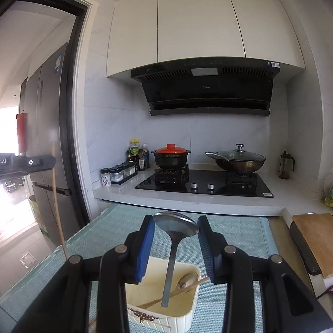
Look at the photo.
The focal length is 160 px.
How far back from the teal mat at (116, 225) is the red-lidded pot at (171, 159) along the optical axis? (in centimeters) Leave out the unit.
31.1
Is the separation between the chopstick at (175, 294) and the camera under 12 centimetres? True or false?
False.
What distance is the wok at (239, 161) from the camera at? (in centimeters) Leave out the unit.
73.1
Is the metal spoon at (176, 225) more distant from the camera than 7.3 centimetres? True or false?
True.
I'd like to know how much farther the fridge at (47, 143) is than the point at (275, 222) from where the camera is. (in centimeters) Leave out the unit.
36.0
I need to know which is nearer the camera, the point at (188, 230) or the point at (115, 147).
point at (188, 230)
